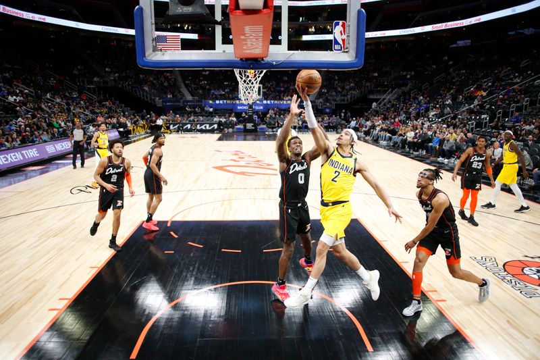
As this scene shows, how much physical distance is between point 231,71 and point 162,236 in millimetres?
34437

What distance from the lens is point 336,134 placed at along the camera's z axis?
2627 cm

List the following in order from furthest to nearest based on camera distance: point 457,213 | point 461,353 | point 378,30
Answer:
point 378,30 > point 457,213 > point 461,353

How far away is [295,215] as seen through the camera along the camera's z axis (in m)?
4.19

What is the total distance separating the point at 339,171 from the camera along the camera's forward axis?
12.8ft

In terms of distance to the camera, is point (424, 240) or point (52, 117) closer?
point (424, 240)

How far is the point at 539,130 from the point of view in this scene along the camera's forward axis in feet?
43.0

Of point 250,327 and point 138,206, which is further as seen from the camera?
point 138,206

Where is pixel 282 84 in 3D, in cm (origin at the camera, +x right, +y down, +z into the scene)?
(126, -966, 3631)

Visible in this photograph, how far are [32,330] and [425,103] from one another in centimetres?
2695

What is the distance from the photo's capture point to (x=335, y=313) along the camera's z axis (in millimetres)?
3961

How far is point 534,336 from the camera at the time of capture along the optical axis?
141 inches

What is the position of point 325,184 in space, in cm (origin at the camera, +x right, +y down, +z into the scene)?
(60, 5, 393)

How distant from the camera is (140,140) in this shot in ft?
71.3

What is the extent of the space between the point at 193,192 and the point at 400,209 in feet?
16.6

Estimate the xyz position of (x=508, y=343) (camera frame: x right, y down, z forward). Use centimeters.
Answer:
(230, 158, 348)

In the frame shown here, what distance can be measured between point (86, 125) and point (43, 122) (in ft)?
8.34

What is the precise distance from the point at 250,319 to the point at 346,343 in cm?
101

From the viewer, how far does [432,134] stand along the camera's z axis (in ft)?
55.7

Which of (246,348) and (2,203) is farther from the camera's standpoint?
(2,203)

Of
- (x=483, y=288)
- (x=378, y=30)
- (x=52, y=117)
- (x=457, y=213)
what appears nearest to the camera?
(x=483, y=288)

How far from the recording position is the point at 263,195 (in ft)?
29.8

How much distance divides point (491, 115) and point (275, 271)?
17631 mm
